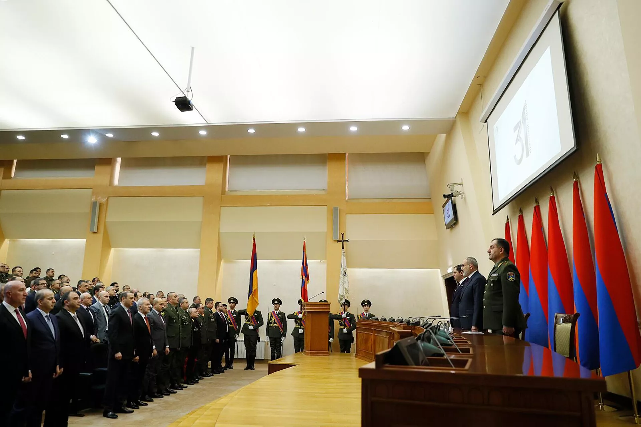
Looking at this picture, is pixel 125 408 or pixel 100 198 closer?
pixel 125 408

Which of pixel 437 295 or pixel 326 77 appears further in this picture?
pixel 437 295

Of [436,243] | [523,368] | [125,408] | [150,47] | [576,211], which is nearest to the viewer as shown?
[523,368]

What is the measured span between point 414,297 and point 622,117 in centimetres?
761

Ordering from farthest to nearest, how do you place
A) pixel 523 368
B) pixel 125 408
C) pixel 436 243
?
1. pixel 436 243
2. pixel 125 408
3. pixel 523 368

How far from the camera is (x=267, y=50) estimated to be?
567cm

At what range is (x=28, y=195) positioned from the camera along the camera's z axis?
11094 millimetres

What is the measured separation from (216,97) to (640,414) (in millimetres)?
6464

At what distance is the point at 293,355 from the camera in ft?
21.9

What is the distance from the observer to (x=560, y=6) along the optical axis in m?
3.86

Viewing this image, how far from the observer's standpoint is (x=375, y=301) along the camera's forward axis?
10.2 m

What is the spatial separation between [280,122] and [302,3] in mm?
2973

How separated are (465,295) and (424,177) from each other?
6906mm

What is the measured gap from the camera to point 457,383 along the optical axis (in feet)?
4.30

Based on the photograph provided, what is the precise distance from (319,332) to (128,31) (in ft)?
16.6

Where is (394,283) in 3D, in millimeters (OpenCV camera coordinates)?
(1796, 1719, 10297)

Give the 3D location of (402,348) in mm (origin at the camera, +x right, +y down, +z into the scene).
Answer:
(276, 455, 1427)

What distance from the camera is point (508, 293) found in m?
3.10

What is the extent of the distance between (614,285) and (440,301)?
725 cm

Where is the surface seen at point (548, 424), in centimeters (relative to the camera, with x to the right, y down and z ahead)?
(67, 62, 123)

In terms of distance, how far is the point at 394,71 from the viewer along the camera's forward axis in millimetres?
6039

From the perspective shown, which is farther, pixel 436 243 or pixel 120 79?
pixel 436 243

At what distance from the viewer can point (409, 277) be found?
1031cm
